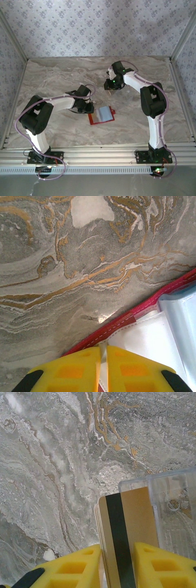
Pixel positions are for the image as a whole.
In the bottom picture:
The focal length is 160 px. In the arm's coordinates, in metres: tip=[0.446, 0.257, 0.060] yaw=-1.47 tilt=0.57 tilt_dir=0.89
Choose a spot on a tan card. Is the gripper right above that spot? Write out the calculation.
Tan card: pixel (128, 514)
Going straight down, the gripper lands at: (118, 550)
Offset right in the picture ≈ 0.005 m
Offset up in the picture ≈ 0.021 m
Picture right, in the arm's axes = (cos(yaw), sin(yaw)) = (cos(-1.47), sin(-1.47)) = (0.101, -0.995)
Picture up, in the arm's axes = (-sin(yaw), cos(yaw)) = (0.995, 0.101)
Move = offset right × picture right + offset up × picture up = 0.005 × (0.101, -0.995) + 0.021 × (0.995, 0.101) = (0.021, -0.003) m
Goal = tip + move = (0.446, 0.257) + (0.021, -0.003) = (0.467, 0.254) m
Length of the move = √(0.021² + (-0.003)²) = 0.021 m
Lined up (within 0.02 m)? 0.021 ≥ 0.02, so no
